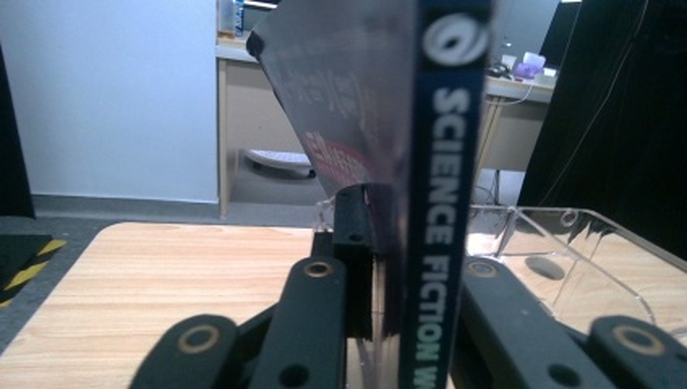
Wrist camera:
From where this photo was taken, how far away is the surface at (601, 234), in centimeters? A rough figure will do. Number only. 29
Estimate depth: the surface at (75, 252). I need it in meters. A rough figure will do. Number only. 1.22
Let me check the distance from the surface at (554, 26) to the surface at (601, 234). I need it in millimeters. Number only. 2333
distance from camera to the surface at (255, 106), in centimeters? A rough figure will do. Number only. 140
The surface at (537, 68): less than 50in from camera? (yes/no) No
